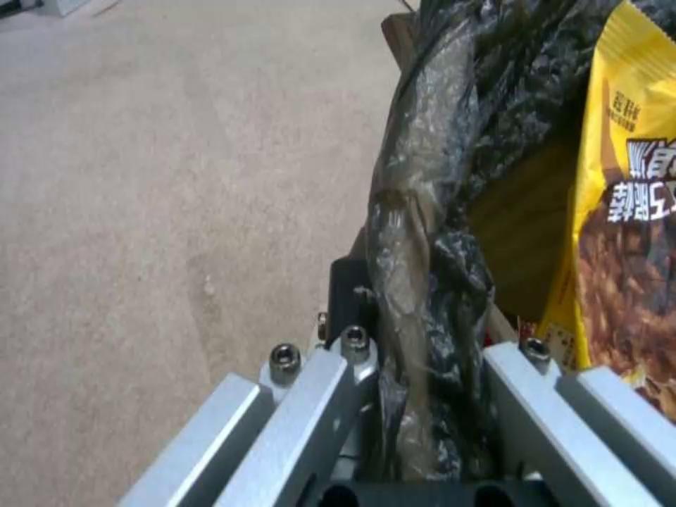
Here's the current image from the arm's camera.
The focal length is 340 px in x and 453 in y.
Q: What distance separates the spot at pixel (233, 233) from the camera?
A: About 565 millimeters.
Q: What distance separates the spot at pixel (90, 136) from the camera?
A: About 700 millimeters.
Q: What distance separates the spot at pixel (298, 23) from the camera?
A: About 1108 millimeters.
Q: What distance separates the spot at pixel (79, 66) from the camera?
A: About 854 millimeters.
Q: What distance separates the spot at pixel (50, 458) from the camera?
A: About 367 millimeters.
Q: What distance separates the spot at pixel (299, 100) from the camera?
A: About 825 millimeters.
